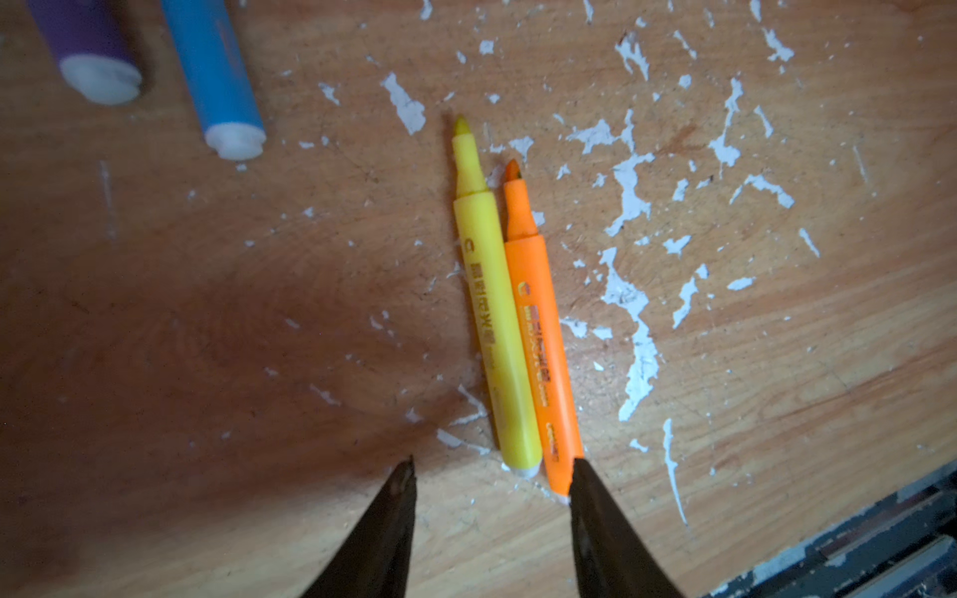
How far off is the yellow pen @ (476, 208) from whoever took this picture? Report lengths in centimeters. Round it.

11

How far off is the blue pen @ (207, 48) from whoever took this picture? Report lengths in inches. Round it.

4

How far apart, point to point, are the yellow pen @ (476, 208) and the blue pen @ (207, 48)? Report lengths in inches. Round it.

3

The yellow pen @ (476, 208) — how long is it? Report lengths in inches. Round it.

5

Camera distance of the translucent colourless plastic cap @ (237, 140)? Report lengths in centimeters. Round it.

10

